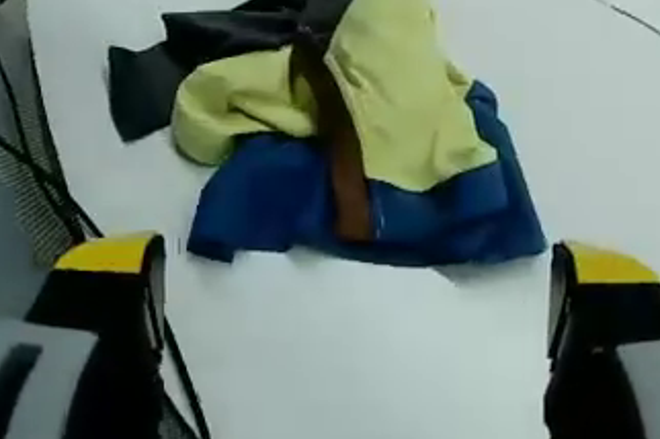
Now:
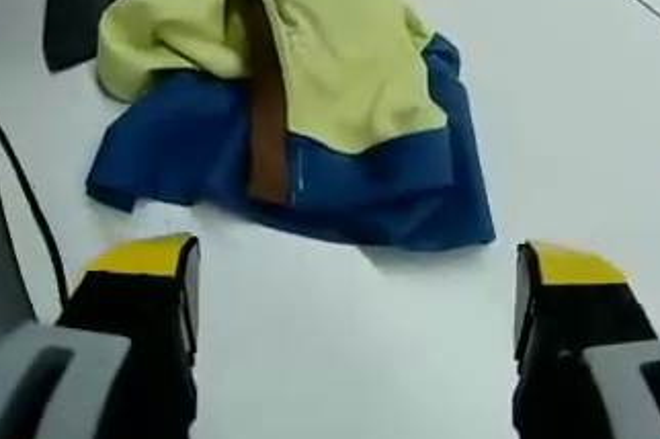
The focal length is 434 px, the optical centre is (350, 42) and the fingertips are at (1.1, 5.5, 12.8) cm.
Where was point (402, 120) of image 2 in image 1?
[459, 158]
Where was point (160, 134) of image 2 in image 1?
[251, 191]
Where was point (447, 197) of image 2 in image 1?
[503, 219]
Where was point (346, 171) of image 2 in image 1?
[418, 206]
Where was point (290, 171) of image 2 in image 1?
[371, 212]
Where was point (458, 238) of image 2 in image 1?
[514, 252]
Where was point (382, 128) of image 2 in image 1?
[442, 167]
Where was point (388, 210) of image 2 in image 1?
[456, 235]
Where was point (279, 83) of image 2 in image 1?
[353, 137]
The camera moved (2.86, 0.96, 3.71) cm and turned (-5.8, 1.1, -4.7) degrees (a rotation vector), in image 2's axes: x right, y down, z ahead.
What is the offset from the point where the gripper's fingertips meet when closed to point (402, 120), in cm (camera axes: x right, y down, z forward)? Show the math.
Same point in image 1: (459, 158)
Lens distortion: too large to triangulate
Estimated depth ≈ 20.9 cm
Right of the camera = (x - centre x) × depth / focal length = (402 - 350) × 20.9 / 434 = 2.5 cm
Down from the camera = (y - centre y) × depth / focal length = (120 - 42) × 20.9 / 434 = 3.8 cm
From the fingertips = (right, down, depth) - fingertips = (2.5, 3.8, 20.9) - (1.1, 5.5, 12.8) = (1.4, -1.7, 8.1) cm
Between the fingers? no
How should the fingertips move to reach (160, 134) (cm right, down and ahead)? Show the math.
Same point in image 1: (251, 191)
Lens distortion: too large to triangulate
Estimated depth ≈ 19.6 cm
Right of the camera ≈ -9.4 cm
Down from the camera ≈ 4.5 cm
From the fingertips = (right, down, depth) - fingertips = (-9.4, 4.5, 19.6) - (1.1, 5.5, 12.8) = (-10.5, -1.0, 6.8) cm
Between the fingers? no
